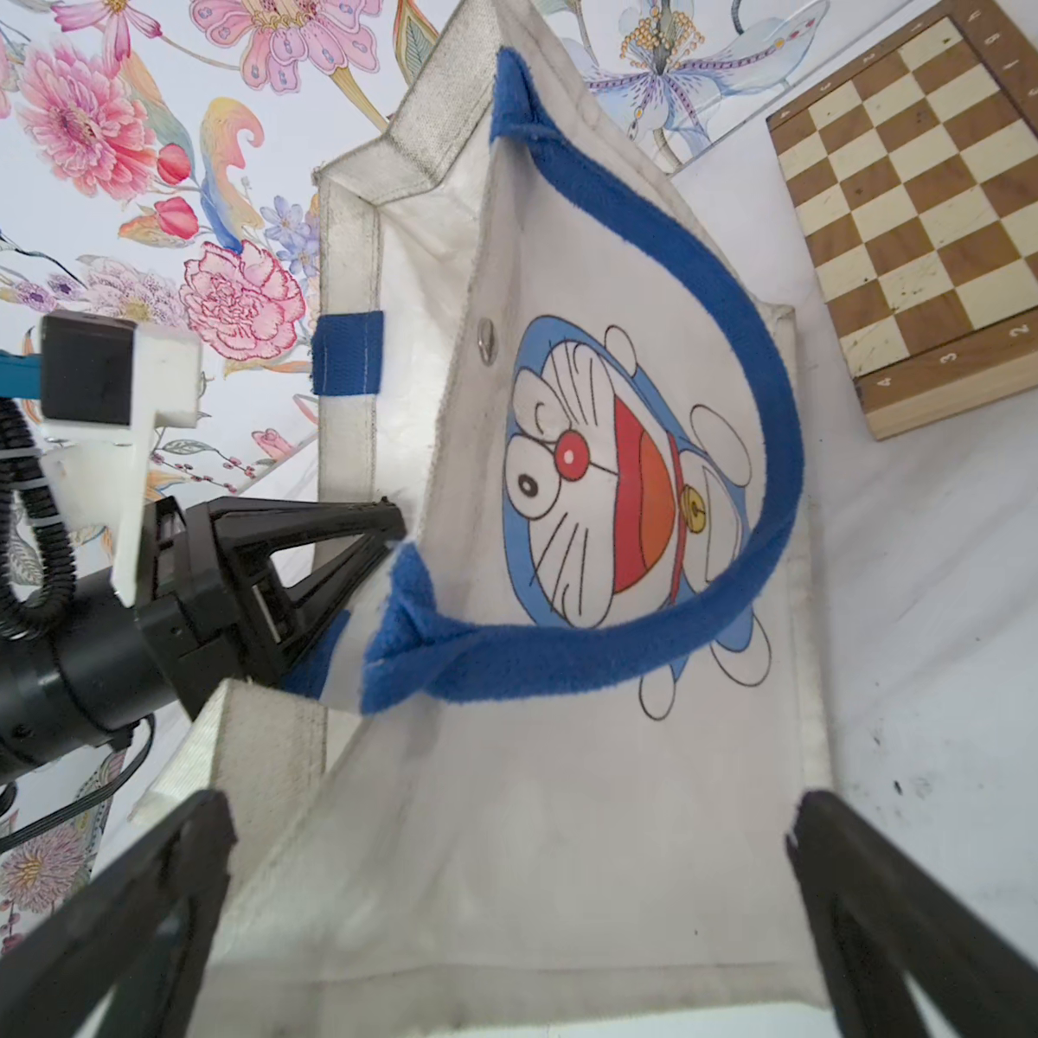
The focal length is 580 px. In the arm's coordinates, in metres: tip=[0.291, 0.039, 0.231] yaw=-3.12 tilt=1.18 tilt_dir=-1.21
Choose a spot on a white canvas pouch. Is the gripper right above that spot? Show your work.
White canvas pouch: at (617, 451)
Where the gripper would land: (851, 885)
Offset right in the picture ≈ -0.001 m
Offset up in the picture ≈ 0.109 m
Picture right, in the arm's axes = (cos(yaw), sin(yaw)) = (cos(-3.12), sin(-3.12)) = (-1.000, -0.022)
Picture up, in the arm's axes = (-sin(yaw), cos(yaw)) = (0.022, -1.000)
Move = offset right * picture right + offset up * picture up = -0.001 * (-1.000, -0.022) + 0.109 * (0.022, -1.000) = (0.003, -0.109) m
Goal = tip + move = (0.291, 0.039) + (0.003, -0.109) = (0.294, -0.070) m
Length of the move = sqrt(0.003^2 + (-0.109)^2) = 0.109 m
Lined up (within 0.02 m)? 0.109 >= 0.02, so no
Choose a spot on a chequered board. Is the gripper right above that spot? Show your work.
Chequered board: at (951, 228)
Where the gripper would land: (851, 885)
Offset right in the picture ≈ 0.129 m
Offset up in the picture ≈ 0.249 m
Picture right, in the arm's axes = (cos(yaw), sin(yaw)) = (cos(-3.12), sin(-3.12)) = (-1.000, -0.022)
Picture up, in the arm's axes = (-sin(yaw), cos(yaw)) = (0.022, -1.000)
Move = offset right * picture right + offset up * picture up = 0.129 * (-1.000, -0.022) + 0.249 * (0.022, -1.000) = (-0.124, -0.252) m
Goal = tip + move = (0.291, 0.039) + (-0.124, -0.252) = (0.167, -0.213) m
Length of the move = sqrt((-0.124)^2 + (-0.252)^2) = 0.281 m
Lined up (within 0.02 m)? 0.281 >= 0.02, so no
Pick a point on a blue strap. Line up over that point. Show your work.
Blue strap: at (346, 333)
Where the gripper would land: (851, 885)
Offset right in the picture ≈ -0.115 m
Offset up in the picture ≈ 0.206 m
Picture right, in the arm's axes = (cos(yaw), sin(yaw)) = (cos(-3.12), sin(-3.12)) = (-1.000, -0.022)
Picture up, in the arm's axes = (-sin(yaw), cos(yaw)) = (0.022, -1.000)
Move = offset right * picture right + offset up * picture up = -0.115 * (-1.000, -0.022) + 0.206 * (0.022, -1.000) = (0.120, -0.203) m
Goal = tip + move = (0.291, 0.039) + (0.120, -0.203) = (0.411, -0.164) m
Length of the move = sqrt(0.120^2 + (-0.203)^2) = 0.236 m
Lined up before the move (within 0.02 m)? 0.236 >= 0.02, so no
